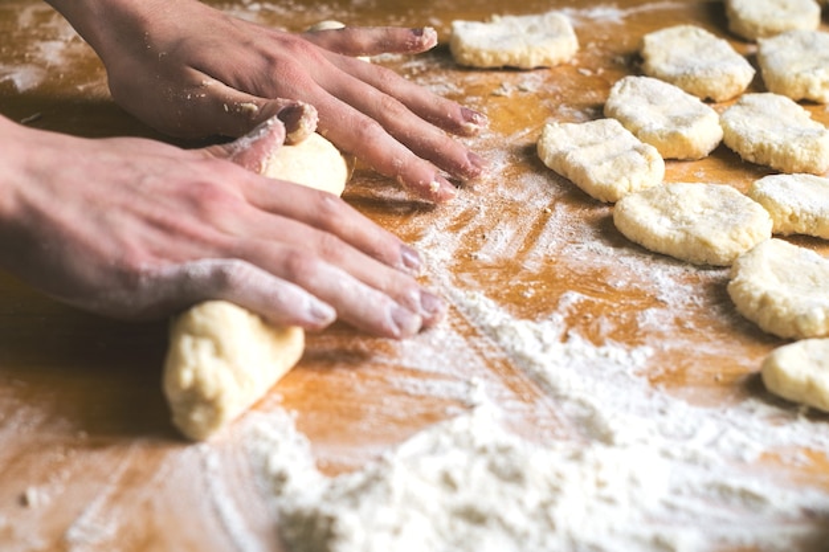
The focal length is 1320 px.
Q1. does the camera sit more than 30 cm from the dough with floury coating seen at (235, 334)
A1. yes

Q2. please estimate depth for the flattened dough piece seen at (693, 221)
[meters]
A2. 0.631 m

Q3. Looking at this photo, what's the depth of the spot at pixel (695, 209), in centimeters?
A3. 64.2 cm

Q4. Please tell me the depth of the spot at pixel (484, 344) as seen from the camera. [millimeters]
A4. 569 mm

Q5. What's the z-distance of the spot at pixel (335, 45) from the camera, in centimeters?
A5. 71.5 cm

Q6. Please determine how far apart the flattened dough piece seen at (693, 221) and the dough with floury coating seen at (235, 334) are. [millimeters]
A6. 240 mm

